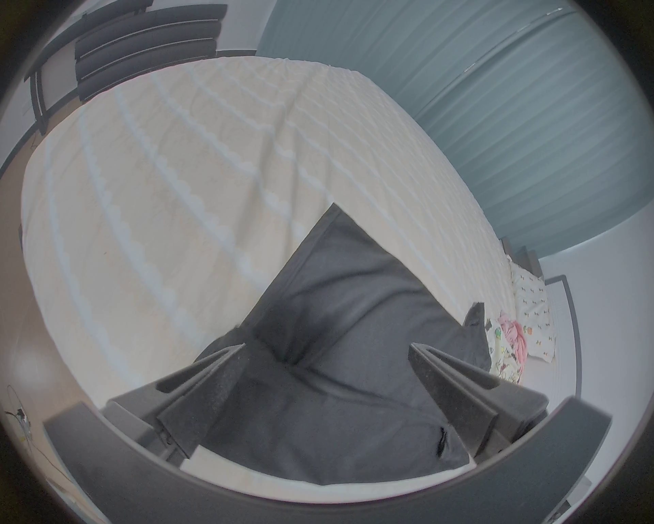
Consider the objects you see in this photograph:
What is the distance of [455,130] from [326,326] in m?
1.536

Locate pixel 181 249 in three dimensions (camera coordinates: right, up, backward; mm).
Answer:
(-136, 12, -139)

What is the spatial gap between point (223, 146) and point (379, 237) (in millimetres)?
261

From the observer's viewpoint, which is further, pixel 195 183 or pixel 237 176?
pixel 237 176

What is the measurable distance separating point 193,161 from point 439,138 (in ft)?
4.977

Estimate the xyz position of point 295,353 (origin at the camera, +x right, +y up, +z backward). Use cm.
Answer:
(-2.9, -8.6, -15.6)

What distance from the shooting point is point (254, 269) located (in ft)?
0.558

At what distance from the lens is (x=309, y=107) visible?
1.022ft

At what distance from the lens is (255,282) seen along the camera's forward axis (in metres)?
0.167

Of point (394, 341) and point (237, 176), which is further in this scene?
point (394, 341)

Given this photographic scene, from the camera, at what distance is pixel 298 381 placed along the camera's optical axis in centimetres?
15.0

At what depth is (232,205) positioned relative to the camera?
0.566 feet

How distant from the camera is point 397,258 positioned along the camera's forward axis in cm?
27.9

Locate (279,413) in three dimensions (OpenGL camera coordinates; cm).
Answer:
(-4.3, -14.1, -13.1)

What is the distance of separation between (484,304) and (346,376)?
1.877 feet

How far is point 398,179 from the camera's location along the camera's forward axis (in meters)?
0.376

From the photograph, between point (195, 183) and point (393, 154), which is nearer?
point (195, 183)

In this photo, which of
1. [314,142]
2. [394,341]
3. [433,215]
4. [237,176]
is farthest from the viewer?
[433,215]

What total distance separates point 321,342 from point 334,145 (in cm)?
32.8

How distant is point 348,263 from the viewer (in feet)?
0.708

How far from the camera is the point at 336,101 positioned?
38.5 centimetres

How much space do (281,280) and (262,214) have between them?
79 millimetres

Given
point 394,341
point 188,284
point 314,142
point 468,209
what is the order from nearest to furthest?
point 188,284, point 394,341, point 314,142, point 468,209
